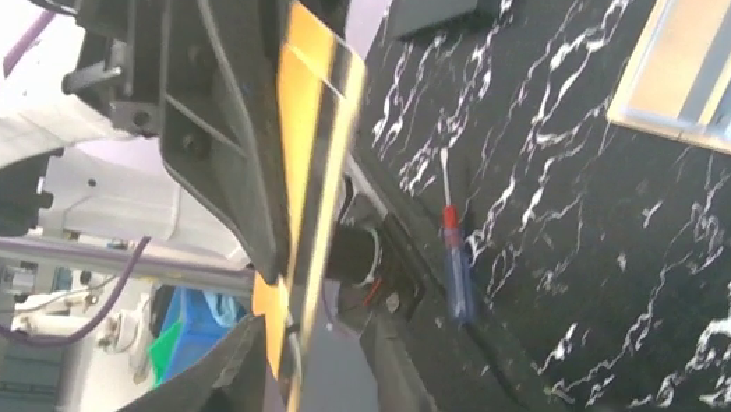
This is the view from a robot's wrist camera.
Input: what's the side-to-side gap from the fingers to the gold credit card at column 321, row 67
Answer in m. Leave out the unit. Count right as positive.
Output: 0.007
Input: How much more forward travel do the fingers need to be level with the gold credit card at column 321, row 67 in m? Leave out the unit.
Output: 0.032
